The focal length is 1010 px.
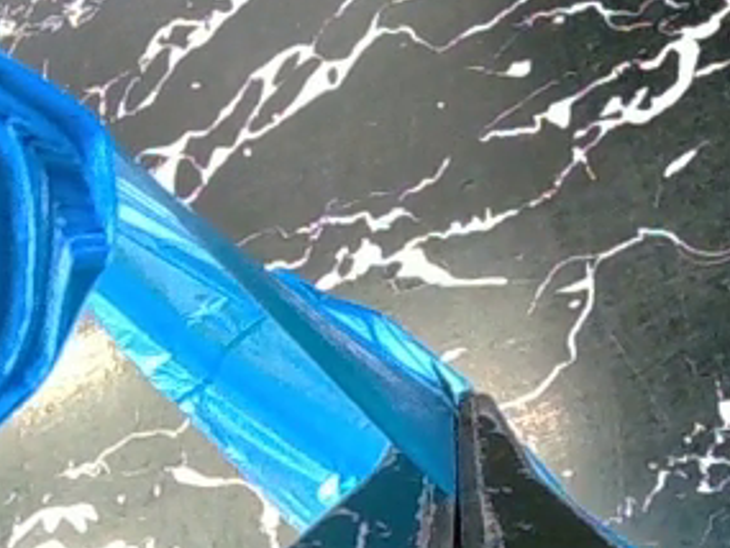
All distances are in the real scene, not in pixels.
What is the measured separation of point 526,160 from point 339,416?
162 mm

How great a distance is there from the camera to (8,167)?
96 millimetres

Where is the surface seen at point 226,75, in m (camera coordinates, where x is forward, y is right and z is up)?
(0.354, -0.047, 0.068)

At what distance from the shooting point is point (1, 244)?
9.4 centimetres

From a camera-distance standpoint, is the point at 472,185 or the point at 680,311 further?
the point at 472,185

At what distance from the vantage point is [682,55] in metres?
0.267

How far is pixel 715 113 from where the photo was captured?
0.843 feet

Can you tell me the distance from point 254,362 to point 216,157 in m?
0.215

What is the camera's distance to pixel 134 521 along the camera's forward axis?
315mm

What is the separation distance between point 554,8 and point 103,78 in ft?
0.585

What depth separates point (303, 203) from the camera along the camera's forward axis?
0.319 m

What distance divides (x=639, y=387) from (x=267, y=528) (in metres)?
0.114

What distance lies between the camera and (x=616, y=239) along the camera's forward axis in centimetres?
26.1

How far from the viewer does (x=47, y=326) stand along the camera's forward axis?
3.89 inches

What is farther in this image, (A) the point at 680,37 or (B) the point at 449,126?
(B) the point at 449,126

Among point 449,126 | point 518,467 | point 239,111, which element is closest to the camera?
point 518,467

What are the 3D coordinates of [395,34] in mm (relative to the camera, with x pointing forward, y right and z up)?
(321, 10, 76)

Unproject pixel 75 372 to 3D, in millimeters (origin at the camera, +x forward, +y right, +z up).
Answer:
(347, -96, -33)

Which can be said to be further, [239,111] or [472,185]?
[239,111]

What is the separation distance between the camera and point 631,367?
248mm

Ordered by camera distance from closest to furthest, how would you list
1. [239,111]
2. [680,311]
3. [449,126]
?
1. [680,311]
2. [449,126]
3. [239,111]

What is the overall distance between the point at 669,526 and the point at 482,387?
0.062m

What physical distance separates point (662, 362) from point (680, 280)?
22mm
